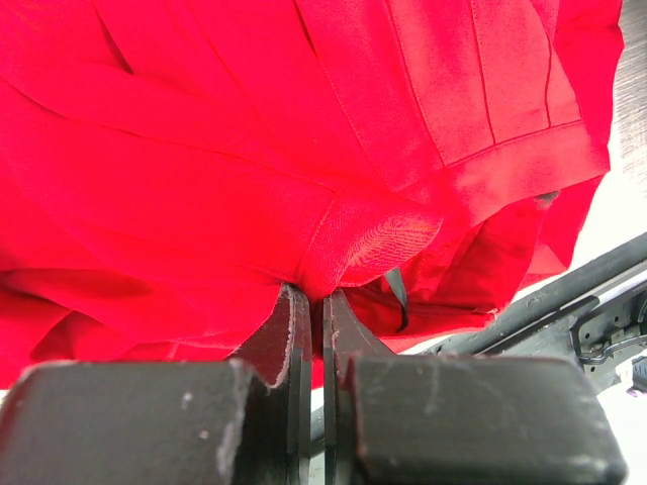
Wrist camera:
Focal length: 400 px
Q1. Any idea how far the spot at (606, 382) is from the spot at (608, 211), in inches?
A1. 7.3 in

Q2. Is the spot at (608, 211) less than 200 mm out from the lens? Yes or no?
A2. no

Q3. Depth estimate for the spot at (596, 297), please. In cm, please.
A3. 40.0 cm

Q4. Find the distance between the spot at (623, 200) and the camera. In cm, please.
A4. 39.0 cm

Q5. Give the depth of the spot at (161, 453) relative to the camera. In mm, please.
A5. 30 mm

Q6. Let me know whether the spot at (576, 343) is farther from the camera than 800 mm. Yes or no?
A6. no

